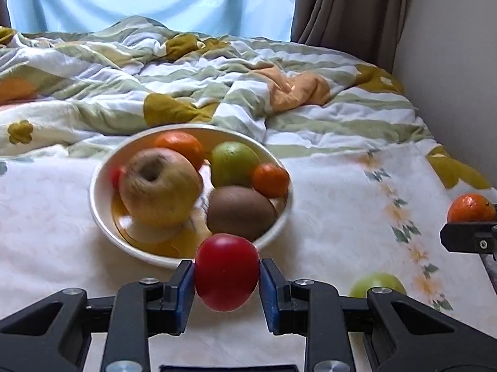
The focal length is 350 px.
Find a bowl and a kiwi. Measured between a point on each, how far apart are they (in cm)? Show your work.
Bowl: pixel (103, 194), depth ≈ 32.5 cm
Kiwi: pixel (239, 211), depth ≈ 29.7 cm
Difference across the image ≈ 13.1 cm
Depth difference = 32.5 − 29.7 = 2.8 cm
Total distance = √(difference across the image² + depth difference²) = √(13.1² + 2.8²) = 13.4 cm
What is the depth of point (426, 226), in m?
0.351
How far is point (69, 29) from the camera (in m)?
1.352
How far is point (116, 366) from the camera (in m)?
0.061
